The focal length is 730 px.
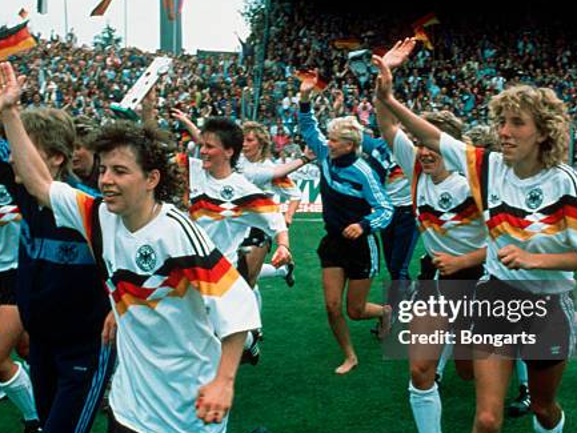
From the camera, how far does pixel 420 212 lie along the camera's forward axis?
15.6 ft

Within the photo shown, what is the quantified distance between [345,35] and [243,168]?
2779cm

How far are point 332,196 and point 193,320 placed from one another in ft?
12.0

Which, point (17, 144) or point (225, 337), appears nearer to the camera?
point (225, 337)

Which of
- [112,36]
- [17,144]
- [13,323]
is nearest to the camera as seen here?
[17,144]

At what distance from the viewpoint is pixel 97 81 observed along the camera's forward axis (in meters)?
24.1

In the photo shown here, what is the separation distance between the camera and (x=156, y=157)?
2948 mm

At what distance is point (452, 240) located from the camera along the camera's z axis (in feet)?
15.2

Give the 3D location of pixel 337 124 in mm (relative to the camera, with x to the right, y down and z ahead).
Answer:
(421, -783, 6218)

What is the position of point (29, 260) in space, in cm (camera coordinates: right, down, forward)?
(-120, 20, 343)

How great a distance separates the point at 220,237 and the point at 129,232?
9.55ft

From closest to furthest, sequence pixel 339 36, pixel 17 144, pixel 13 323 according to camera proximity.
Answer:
1. pixel 17 144
2. pixel 13 323
3. pixel 339 36

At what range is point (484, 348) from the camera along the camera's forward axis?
353 centimetres

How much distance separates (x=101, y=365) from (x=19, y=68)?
2220 centimetres

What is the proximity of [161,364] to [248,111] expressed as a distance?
21.7 metres

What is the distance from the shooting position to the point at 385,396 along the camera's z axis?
5.58 m

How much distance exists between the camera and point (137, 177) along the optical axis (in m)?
2.84

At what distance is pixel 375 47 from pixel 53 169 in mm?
31285

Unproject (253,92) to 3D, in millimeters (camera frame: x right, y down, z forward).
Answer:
(-1208, -4338, 25673)

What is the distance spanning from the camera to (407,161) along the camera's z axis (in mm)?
4576

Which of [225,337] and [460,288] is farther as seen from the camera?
[460,288]

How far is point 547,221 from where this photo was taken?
3513 mm

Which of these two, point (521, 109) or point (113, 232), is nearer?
point (113, 232)
